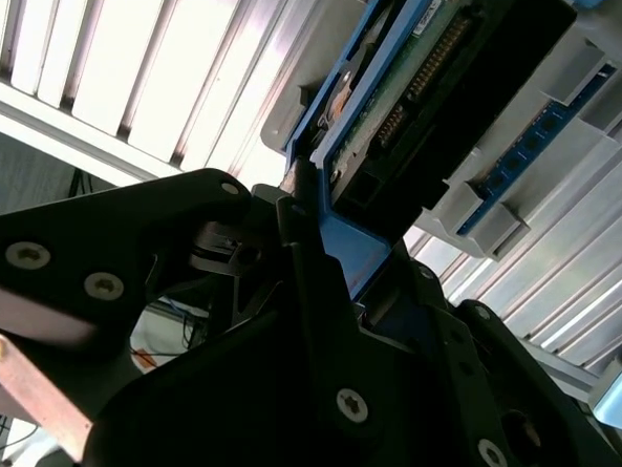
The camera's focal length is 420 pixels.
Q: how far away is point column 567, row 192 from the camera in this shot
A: around 12.5 inches
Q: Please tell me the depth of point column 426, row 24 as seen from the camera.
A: around 4.6 inches
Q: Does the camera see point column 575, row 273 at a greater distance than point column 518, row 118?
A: yep
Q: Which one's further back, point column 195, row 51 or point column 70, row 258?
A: point column 195, row 51
